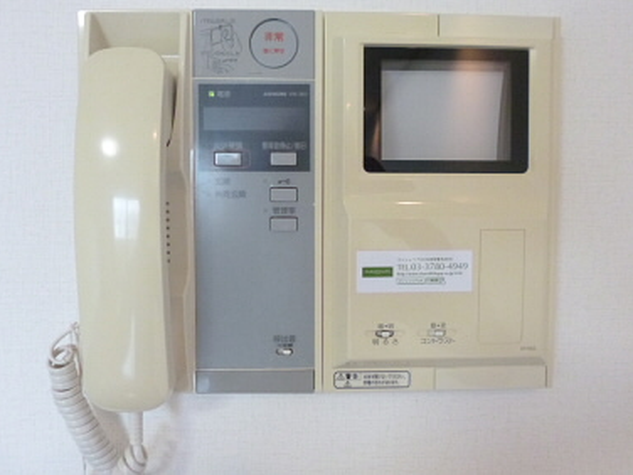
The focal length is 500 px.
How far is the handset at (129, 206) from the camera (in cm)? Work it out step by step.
Edge pixels: (122, 48), (122, 412)
Real span ≈ 21.1 cm
Span in the image = 412 - 48 = 364 px
Depth = focal length · real span / span in the image = 500 · 21.1 / 364 = 29.0 cm
